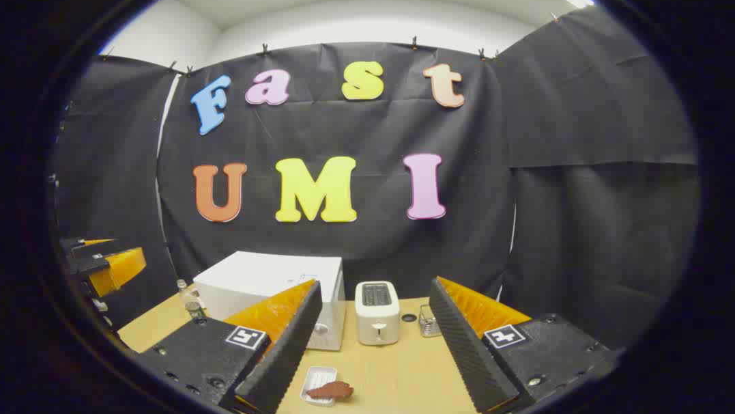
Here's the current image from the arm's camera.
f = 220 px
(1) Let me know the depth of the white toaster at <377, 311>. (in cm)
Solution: 52.0 cm
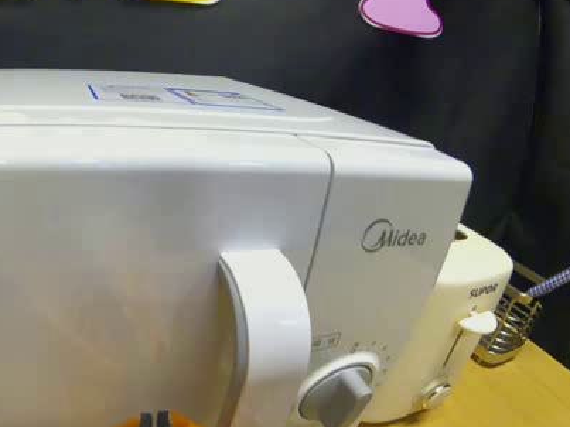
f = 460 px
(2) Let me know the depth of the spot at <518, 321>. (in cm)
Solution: 42.0 cm
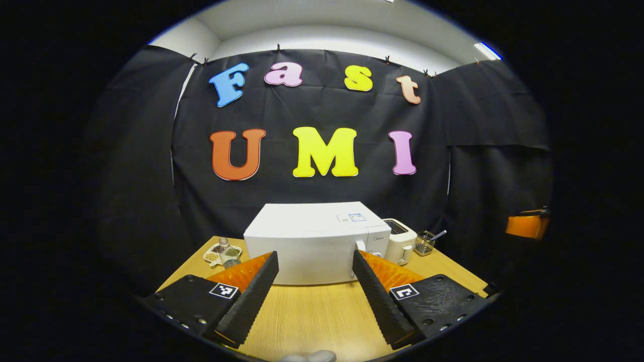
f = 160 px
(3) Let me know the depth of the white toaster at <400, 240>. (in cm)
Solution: 44.9 cm
